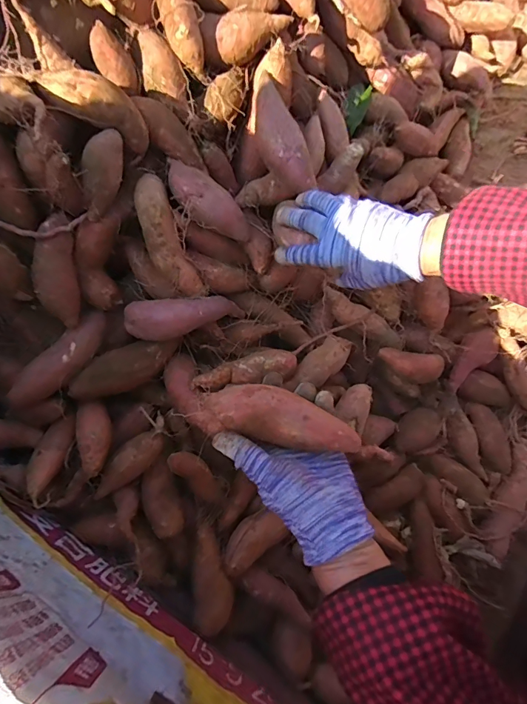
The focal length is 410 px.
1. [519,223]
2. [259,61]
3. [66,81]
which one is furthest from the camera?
[259,61]

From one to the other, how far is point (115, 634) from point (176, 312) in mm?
301

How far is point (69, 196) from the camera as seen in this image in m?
0.406

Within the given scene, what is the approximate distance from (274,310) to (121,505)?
0.285 metres

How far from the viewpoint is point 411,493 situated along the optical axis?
0.507 meters

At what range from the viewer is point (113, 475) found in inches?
17.85

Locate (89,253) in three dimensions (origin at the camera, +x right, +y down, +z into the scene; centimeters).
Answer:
(-18.7, -10.6, 44.6)

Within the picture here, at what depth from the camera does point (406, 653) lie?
0.870ft

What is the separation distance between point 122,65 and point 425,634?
55.5 centimetres

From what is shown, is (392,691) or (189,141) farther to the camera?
(189,141)

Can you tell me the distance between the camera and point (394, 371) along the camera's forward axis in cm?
53.7

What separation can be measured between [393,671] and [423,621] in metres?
0.035

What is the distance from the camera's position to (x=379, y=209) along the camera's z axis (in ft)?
1.356

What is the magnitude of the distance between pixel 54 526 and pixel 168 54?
0.513m

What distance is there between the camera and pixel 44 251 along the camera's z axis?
1.355ft

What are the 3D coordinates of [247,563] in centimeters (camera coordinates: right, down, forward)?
(-1.7, 23.0, 45.0)

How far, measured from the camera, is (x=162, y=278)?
455 mm

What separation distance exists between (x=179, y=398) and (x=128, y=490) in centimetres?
12.5

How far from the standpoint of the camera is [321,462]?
364 mm

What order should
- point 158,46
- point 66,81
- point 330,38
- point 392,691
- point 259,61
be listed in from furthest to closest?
point 330,38 → point 259,61 → point 158,46 → point 66,81 → point 392,691

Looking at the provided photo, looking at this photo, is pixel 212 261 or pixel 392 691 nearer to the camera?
pixel 392 691

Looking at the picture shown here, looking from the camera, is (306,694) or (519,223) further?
(306,694)

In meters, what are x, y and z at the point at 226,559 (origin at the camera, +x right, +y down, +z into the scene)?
(-0.040, 0.228, 0.456)
